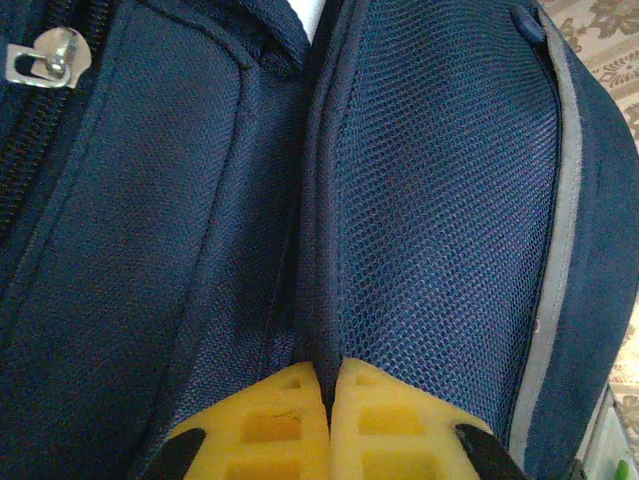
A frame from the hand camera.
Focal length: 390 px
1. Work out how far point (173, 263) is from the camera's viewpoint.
11.1 centimeters
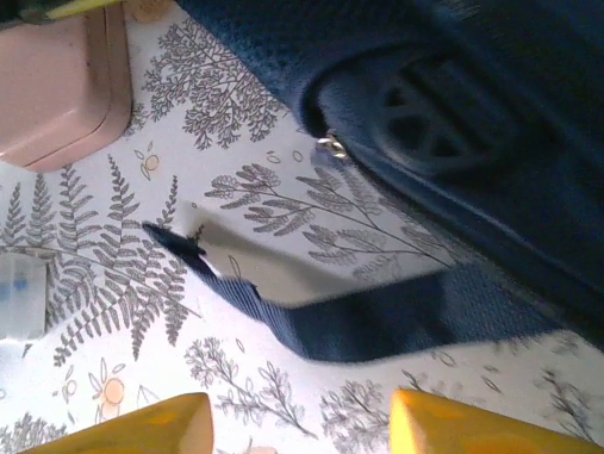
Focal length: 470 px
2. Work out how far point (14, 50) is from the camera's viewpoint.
22.2 centimeters
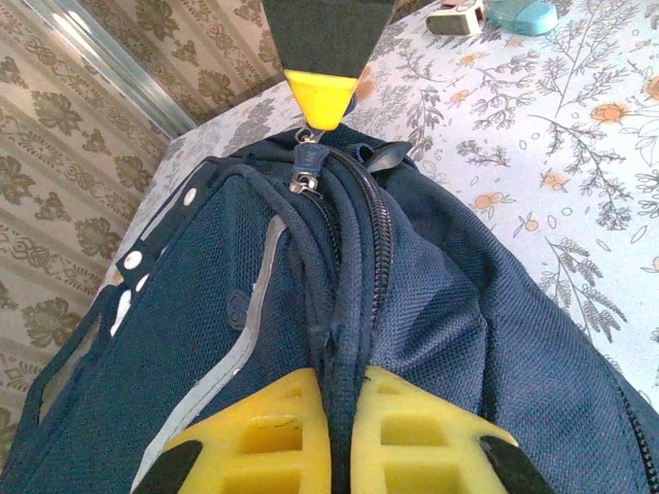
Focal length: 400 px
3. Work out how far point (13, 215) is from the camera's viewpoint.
50.8 centimeters
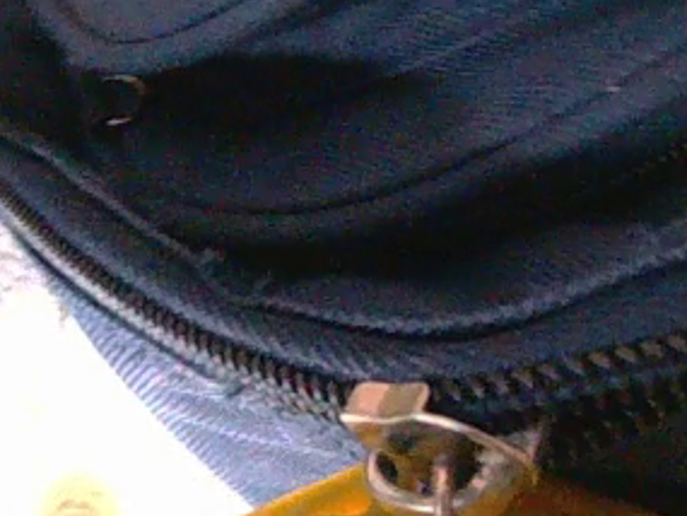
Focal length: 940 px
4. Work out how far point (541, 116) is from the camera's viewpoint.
11.1 centimeters
